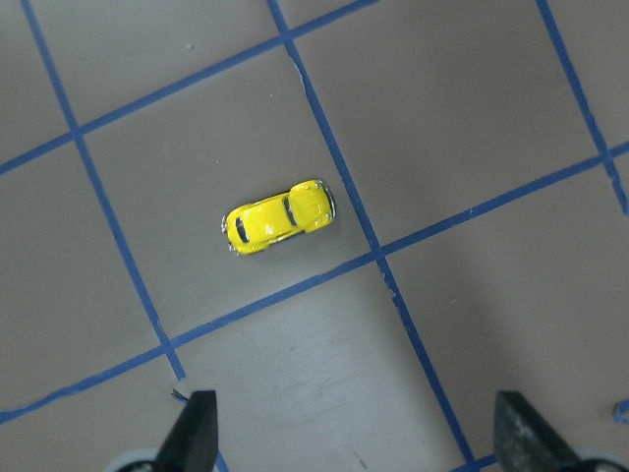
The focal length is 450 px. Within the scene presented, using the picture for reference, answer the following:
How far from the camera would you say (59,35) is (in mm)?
419

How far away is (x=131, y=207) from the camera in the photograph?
0.432 meters

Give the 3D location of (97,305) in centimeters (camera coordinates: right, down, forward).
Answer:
(-21.5, 6.8, 44.3)

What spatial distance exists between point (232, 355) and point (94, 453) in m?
0.177

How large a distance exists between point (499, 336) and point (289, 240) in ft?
0.720

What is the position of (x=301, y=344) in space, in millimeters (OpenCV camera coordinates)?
(-17, 106, 440)

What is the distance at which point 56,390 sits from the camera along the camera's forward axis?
0.453 m

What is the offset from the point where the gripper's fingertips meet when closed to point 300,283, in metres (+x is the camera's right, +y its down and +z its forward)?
(-0.030, -0.012, 0.274)

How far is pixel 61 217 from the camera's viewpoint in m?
0.435

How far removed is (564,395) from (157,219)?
0.424 metres

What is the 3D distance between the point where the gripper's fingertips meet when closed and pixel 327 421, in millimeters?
312

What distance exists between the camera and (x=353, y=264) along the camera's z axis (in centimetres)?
43.0

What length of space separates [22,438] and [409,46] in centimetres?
53.9

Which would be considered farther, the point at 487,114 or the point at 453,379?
the point at 453,379

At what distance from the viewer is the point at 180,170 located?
1.400 feet

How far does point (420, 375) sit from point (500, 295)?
0.108 meters

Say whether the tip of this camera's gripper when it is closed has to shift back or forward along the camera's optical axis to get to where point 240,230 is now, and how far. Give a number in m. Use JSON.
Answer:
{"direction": "forward", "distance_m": 0.236}

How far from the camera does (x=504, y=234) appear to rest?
42.1 centimetres

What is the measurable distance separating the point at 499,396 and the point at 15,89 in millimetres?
482

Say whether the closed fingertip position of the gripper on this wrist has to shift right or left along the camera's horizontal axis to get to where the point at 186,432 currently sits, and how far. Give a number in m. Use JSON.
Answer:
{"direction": "left", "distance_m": 0.047}

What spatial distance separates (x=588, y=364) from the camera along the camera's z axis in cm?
43.1

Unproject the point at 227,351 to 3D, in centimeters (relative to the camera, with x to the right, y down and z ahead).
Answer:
(-8.9, 11.3, 44.3)

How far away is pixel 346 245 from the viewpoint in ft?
1.406

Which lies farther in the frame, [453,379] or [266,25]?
[453,379]
